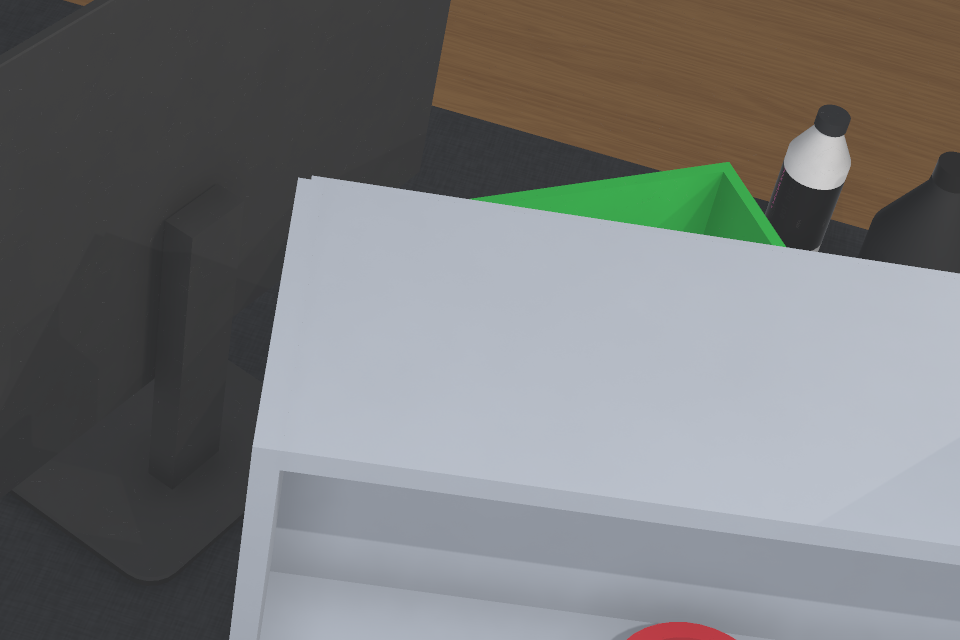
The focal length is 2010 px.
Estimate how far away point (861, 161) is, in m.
3.262
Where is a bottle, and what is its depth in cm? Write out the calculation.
Position in the image: (811, 181)
Edge pixels: (782, 165), (842, 187)
Size in the image = √((842 − 782)² + (187 − 165)²) = 64 px
True size ≈ 5.8 cm
Distance = focal length × true size ÷ size in the image = 2010 × 5.8 ÷ 64 = 182.2 cm
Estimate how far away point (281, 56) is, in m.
1.411
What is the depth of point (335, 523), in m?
1.123
